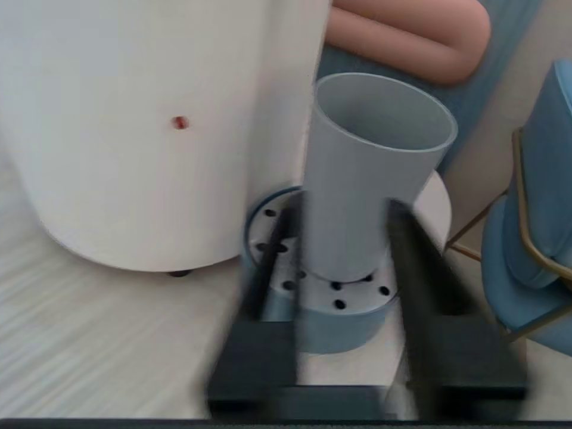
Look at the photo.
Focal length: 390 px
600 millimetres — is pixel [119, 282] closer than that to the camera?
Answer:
yes
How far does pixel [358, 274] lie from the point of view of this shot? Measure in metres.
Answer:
About 0.258 metres.
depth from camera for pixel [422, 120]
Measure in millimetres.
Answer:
The camera is 220 millimetres from pixel [422, 120].
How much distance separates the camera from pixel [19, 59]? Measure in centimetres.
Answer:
18.4 centimetres.
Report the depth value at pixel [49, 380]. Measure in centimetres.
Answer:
Somewhere near 23.5 centimetres.
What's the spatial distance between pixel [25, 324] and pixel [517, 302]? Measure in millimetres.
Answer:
The distance is about 854 millimetres.
